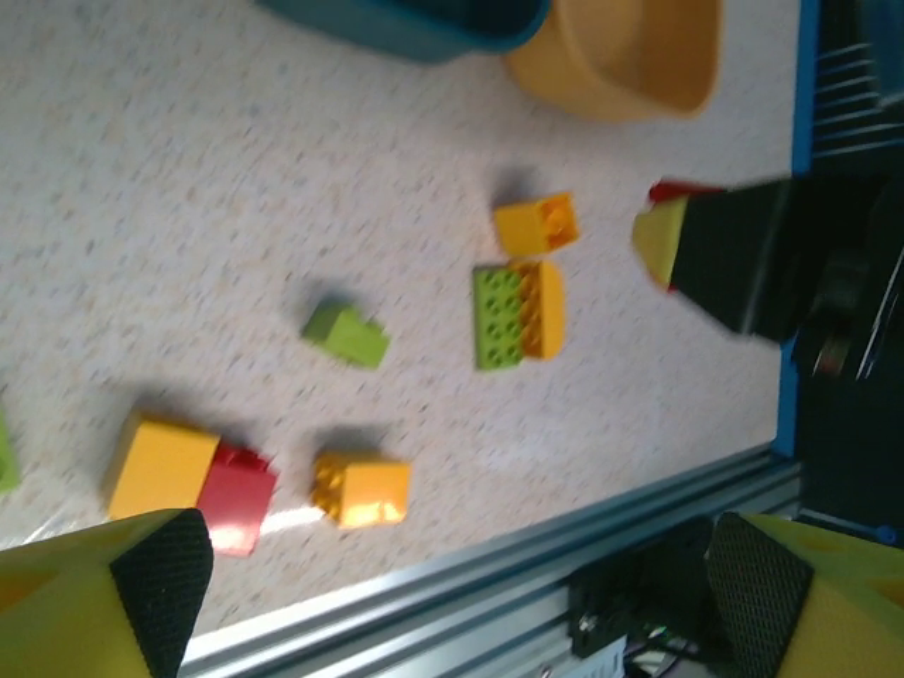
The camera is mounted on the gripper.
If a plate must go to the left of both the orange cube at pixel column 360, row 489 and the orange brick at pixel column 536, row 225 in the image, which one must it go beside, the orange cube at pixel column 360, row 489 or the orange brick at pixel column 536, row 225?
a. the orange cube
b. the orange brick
a.
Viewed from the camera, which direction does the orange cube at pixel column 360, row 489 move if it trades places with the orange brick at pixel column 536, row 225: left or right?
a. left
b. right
b.
